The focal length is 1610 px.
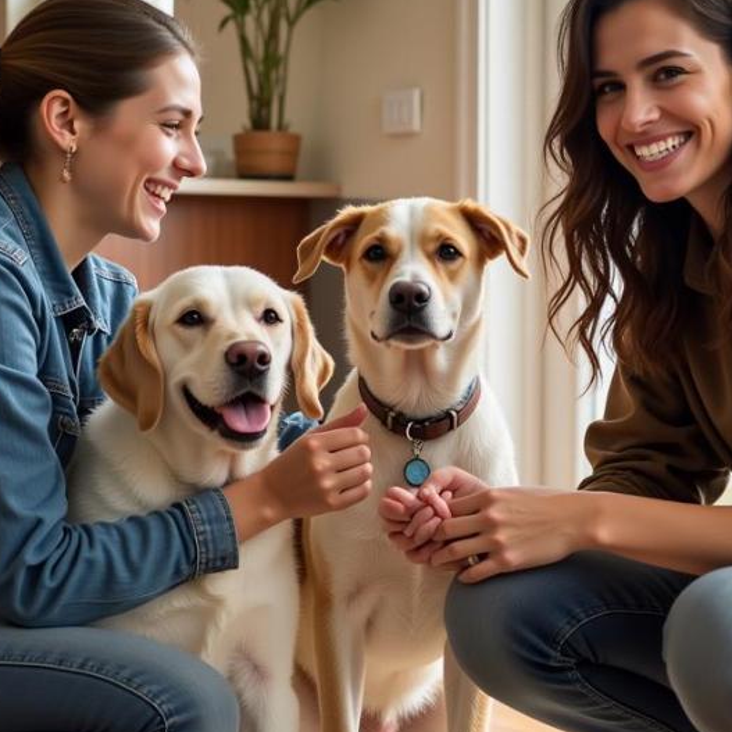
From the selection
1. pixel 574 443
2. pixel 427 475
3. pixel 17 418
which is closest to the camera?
pixel 17 418

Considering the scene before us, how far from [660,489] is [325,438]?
46 centimetres

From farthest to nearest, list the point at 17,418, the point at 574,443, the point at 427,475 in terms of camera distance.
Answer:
the point at 574,443, the point at 427,475, the point at 17,418

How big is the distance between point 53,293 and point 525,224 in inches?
83.4

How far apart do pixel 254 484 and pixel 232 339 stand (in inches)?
6.7

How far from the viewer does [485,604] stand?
1871 mm

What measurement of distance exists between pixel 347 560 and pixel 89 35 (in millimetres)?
764

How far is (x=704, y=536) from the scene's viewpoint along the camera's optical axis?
67.5 inches

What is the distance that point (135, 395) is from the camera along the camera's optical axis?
1.88 meters

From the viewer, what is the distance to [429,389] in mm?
2209

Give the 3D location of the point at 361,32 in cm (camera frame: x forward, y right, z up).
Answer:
(420, -1, 87)

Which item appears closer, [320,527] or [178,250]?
[320,527]

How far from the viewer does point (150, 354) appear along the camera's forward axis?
186 centimetres

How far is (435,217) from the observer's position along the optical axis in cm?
223

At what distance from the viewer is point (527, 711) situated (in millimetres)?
1939

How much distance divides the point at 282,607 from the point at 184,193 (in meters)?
2.26

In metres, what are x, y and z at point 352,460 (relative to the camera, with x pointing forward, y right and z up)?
(1.83, -0.02, -0.11)

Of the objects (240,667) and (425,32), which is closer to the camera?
(240,667)

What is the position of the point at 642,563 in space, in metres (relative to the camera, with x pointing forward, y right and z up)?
(1.92, 0.33, -0.24)

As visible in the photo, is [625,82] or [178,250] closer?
[625,82]

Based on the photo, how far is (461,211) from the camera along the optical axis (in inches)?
89.8

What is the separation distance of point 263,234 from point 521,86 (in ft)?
2.76

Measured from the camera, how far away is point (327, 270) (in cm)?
428
